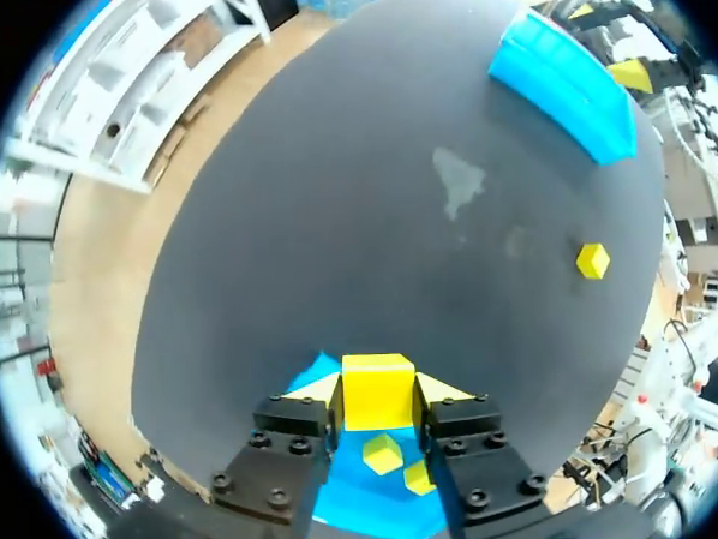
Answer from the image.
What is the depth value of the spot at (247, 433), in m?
Approx. 0.232 m
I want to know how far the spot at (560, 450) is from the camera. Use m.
Approx. 0.222 m
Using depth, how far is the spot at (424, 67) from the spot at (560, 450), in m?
Approx. 0.589 m
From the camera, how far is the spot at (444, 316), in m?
Approx. 0.229 m
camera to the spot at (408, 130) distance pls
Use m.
Approx. 0.232 m
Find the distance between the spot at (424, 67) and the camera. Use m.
Approx. 0.231 m
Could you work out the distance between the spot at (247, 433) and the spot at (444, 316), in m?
Approx. 0.263 m
